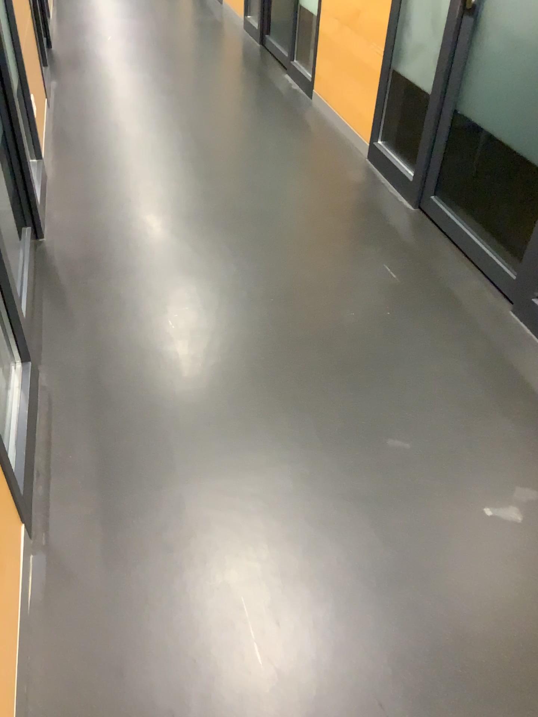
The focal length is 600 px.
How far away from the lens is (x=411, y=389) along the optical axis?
2.01 metres

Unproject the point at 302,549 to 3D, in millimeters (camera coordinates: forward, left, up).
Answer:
(1528, -89, -507)

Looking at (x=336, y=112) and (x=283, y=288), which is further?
(x=336, y=112)

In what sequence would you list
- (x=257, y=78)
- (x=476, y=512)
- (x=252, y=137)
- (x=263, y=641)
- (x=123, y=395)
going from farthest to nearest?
(x=257, y=78) → (x=252, y=137) → (x=123, y=395) → (x=476, y=512) → (x=263, y=641)

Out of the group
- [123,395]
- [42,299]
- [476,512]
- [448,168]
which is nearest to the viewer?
[476,512]

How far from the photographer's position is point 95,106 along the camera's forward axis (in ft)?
13.4

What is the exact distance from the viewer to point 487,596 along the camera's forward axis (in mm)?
1449

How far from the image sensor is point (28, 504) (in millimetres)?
1475

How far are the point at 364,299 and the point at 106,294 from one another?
102cm

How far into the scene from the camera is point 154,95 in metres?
4.28

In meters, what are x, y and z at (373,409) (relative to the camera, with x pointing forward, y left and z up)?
(1.93, -0.34, -0.19)

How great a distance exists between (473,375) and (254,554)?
1.03m

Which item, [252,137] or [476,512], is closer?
[476,512]

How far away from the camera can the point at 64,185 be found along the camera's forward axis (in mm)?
3115

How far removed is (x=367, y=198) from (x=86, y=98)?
235 cm

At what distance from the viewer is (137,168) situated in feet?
10.8

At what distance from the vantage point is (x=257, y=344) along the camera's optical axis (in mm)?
2156

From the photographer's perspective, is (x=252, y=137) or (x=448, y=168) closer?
(x=448, y=168)

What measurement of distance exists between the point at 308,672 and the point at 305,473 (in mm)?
549

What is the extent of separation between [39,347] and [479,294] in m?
1.72

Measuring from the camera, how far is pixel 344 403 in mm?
1946

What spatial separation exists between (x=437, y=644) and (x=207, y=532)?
609mm

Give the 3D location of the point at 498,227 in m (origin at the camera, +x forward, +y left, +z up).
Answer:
(2.89, -1.12, 0.60)
